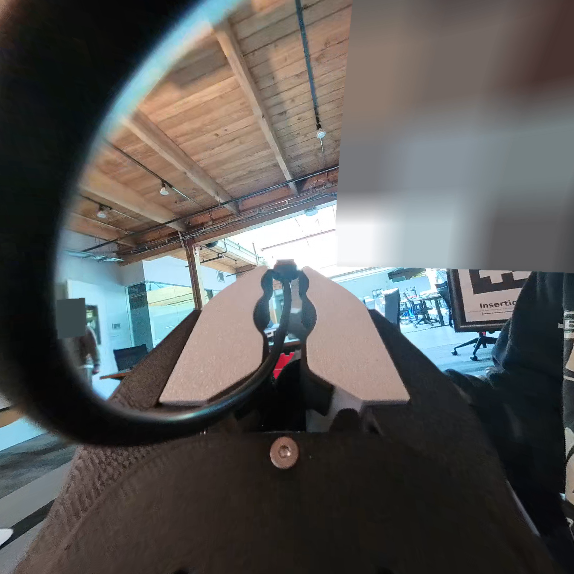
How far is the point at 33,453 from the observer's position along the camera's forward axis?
282.2 cm

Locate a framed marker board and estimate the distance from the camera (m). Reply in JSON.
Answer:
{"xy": [484, 298], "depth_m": 0.554}

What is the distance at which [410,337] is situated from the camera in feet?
16.256

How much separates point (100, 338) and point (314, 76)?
561.4 centimetres

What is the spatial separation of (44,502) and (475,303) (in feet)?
3.010

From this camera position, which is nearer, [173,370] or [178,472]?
[178,472]

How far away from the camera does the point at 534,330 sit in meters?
0.296

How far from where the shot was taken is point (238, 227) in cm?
488.4

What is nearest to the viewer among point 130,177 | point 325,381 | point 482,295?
point 325,381

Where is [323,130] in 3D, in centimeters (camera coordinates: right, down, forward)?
(47.1, -203.3, 312.2)

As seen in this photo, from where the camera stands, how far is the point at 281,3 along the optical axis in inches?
77.52

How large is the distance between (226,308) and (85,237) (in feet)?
20.584

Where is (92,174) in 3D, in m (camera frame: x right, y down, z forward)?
(-2.636, -1.532, 3.270)

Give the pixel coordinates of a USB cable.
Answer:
[281,323]

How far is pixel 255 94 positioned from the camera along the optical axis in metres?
2.474

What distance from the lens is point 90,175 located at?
126.70 inches

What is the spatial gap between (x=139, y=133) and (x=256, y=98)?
130.2 cm

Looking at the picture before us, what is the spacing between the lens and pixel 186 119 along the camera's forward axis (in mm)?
2841

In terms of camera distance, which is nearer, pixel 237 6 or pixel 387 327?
pixel 387 327
